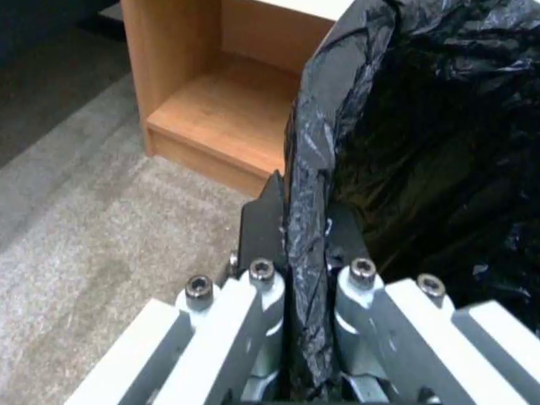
### Which has the lower depth value, the surface at 392,129 or the surface at 465,402?
surface at 465,402

### If I'm looking through this camera, how far away is the surface at 120,129 in inches? Number only.
27.1

### Guess how far the surface at 13,348 is from the lens. I need it in inches. Number only.
15.8

### Camera distance of the surface at 248,303 in inches? Number only.
3.2

### Work out how far the surface at 248,303 is from the surface at 13,348. I need it in inches. Number only.
18.7

### what depth is the surface at 393,354 at
I need it in inches. Number only.
3.2

